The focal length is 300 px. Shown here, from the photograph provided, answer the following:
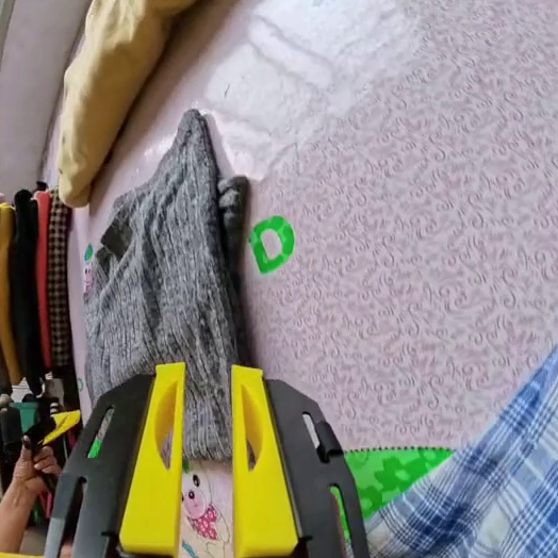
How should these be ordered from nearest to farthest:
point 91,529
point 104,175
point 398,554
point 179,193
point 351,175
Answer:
point 91,529 < point 398,554 < point 351,175 < point 179,193 < point 104,175

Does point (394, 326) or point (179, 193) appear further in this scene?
point (179, 193)

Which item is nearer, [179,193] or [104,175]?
[179,193]

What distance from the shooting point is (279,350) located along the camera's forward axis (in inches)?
9.30

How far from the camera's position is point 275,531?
51mm

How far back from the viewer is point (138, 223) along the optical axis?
1.196ft

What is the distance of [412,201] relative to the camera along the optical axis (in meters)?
0.176

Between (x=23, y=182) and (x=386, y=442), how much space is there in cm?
321.3

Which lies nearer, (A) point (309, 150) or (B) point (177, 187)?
(A) point (309, 150)

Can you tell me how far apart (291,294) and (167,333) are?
0.473ft

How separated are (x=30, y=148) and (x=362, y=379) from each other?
116.97 inches

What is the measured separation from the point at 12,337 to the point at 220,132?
96.1cm

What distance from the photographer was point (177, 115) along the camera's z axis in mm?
376

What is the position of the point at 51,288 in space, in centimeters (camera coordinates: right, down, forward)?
(-74.7, -1.3, 81.6)

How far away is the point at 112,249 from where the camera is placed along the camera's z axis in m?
0.432

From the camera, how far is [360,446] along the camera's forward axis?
0.592 ft

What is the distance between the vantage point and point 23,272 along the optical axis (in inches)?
28.88

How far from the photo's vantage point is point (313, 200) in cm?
22.4

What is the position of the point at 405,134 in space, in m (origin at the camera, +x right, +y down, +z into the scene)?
(0.081, -0.092, 0.179)

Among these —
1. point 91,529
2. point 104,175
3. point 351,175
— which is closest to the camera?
point 91,529

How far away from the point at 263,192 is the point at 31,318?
3.075ft

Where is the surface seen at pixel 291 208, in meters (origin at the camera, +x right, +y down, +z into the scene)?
(0.011, -0.055, 0.238)

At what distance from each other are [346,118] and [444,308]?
0.461 ft
